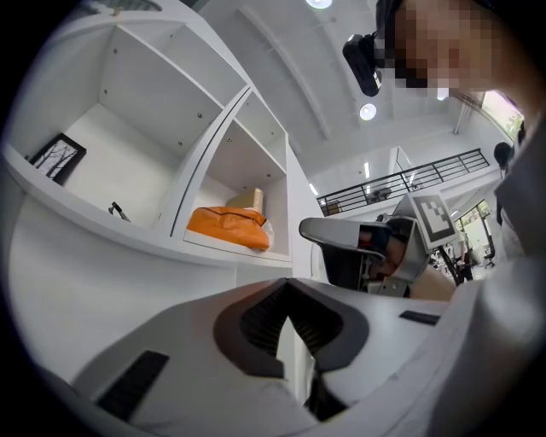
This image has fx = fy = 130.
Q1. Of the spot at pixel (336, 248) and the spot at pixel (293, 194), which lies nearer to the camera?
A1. spot at pixel (336, 248)

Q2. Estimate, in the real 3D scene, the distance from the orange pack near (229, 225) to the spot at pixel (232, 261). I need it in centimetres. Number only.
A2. 6.3

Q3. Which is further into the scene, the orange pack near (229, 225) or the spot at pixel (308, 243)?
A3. spot at pixel (308, 243)

